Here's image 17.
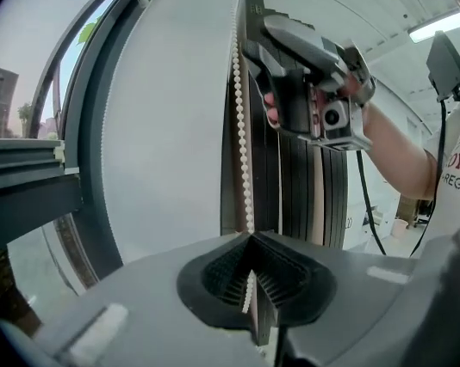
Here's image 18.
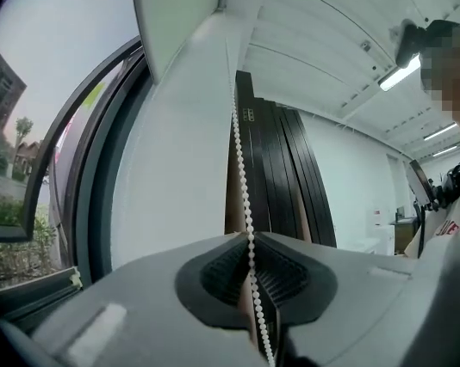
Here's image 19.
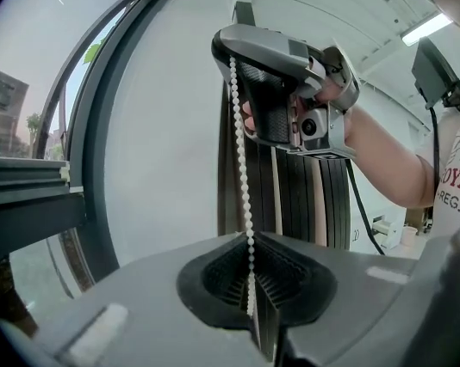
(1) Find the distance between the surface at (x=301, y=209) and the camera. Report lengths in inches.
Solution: approximately 15.5 inches
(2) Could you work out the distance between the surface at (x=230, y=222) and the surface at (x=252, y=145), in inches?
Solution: approximately 7.2 inches
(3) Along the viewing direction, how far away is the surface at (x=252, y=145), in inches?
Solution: approximately 10.8 inches
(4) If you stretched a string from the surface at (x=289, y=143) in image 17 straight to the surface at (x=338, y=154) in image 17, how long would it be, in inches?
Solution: approximately 8.4 inches
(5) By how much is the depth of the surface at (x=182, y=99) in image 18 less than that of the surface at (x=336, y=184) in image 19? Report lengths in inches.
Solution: 3.3 inches
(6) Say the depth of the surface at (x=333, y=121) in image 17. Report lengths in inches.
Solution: approximately 4.6 inches
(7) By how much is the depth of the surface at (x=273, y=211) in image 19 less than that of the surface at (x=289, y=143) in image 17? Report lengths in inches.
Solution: 3.0 inches
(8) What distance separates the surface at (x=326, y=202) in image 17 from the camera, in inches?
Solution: approximately 16.1 inches
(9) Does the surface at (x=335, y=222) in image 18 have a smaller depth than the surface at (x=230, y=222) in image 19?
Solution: no
